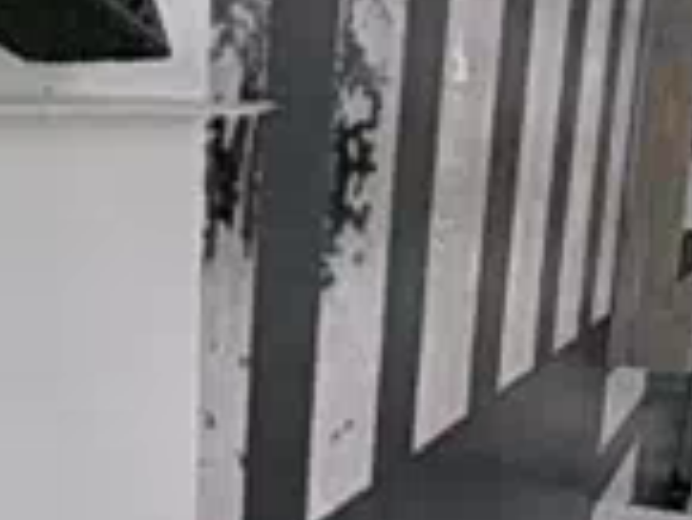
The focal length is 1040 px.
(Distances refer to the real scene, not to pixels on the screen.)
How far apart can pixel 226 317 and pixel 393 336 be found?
950 mm

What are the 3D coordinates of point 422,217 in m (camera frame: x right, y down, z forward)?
(0.243, -0.128, 3.175)

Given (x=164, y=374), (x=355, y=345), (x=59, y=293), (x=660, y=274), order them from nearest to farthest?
(x=59, y=293)
(x=164, y=374)
(x=355, y=345)
(x=660, y=274)

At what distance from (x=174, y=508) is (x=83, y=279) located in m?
0.18

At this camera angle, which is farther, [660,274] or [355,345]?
[660,274]

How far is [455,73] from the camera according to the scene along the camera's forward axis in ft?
10.77

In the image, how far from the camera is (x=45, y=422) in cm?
55.7

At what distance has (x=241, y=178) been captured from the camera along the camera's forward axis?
2195mm

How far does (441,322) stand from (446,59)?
0.86 meters

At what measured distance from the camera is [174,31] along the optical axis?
619 mm

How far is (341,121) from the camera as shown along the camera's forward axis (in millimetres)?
2577

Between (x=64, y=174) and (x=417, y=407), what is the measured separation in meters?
2.84

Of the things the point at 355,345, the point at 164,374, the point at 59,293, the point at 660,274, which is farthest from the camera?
the point at 660,274

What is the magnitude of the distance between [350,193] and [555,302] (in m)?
2.49

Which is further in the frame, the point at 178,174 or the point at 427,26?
the point at 427,26

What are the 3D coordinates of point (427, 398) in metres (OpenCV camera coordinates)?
(0.276, 0.458, 3.405)

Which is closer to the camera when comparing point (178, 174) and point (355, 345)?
point (178, 174)

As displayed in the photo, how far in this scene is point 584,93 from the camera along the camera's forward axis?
4940mm

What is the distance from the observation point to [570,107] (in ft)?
15.43

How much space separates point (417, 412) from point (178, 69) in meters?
2.78

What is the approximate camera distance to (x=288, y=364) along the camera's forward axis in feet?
8.15

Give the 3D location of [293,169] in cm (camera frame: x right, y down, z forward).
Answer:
(-10.4, -19.9, 238.9)

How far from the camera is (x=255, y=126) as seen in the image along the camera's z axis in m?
2.23
